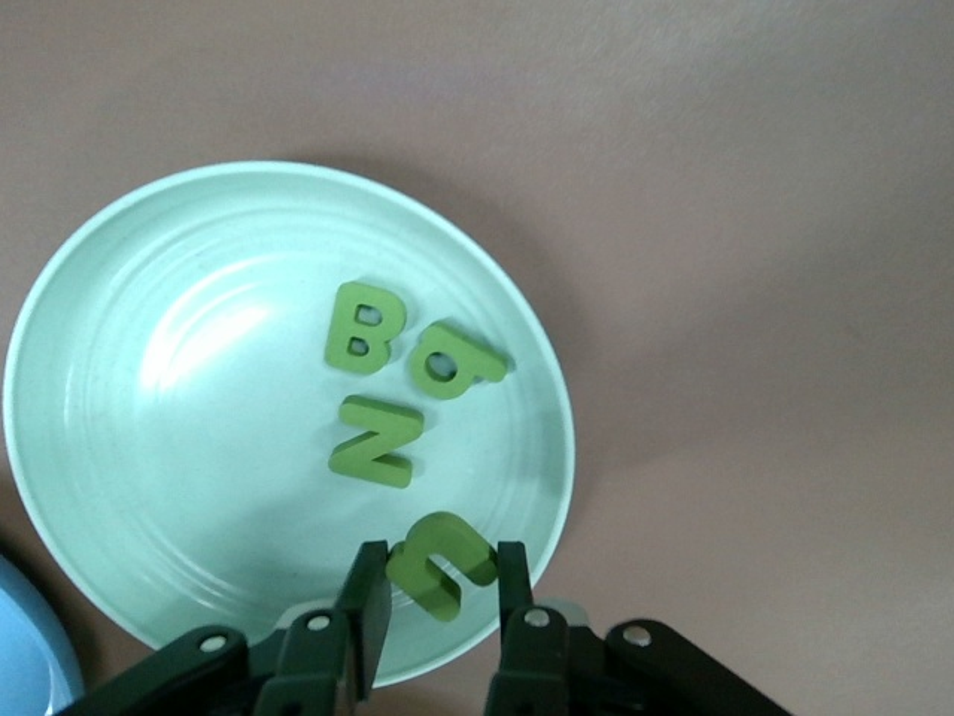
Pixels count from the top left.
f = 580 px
I'd like to know the width of the small green letter at pixel (368, 316).
=> The small green letter at pixel (368, 316): about 22 mm.
What's the depth of the mint green plate in this frame?
=> Its depth is about 218 mm.
From where this photo was taken, how far away is the small green letter at pixel (368, 316)?
=> Maybe 204 mm.
